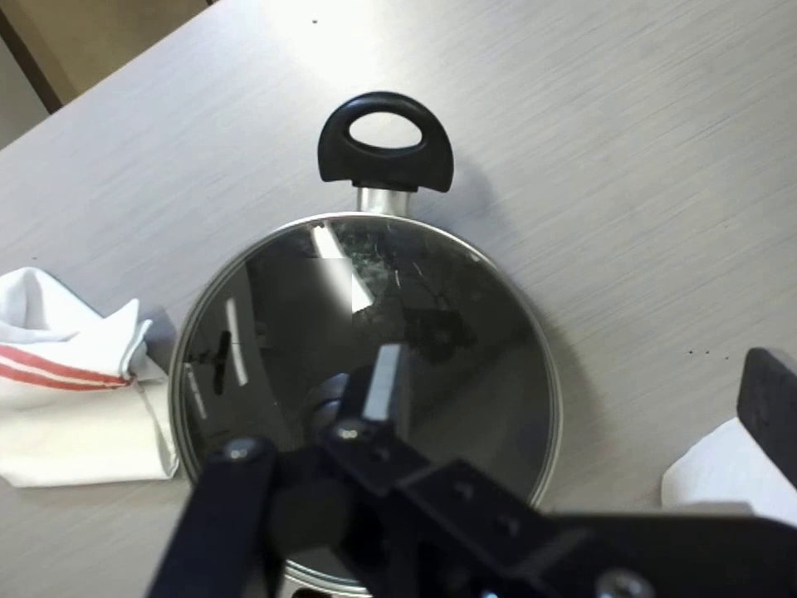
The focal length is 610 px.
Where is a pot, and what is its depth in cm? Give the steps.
Pixel: (355, 281)
Opposite edges: (211, 281), (525, 303)
Apparent size = sqrt((525 - 211)^2 + (303 - 281)^2) = 315 px
Real size: about 19.3 cm
Distance from the camera = focal length * real size / apparent size = 610 * 19.3 / 315 = 37.4 cm
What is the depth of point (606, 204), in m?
0.455
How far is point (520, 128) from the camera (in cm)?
45.1
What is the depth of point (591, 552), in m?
0.078
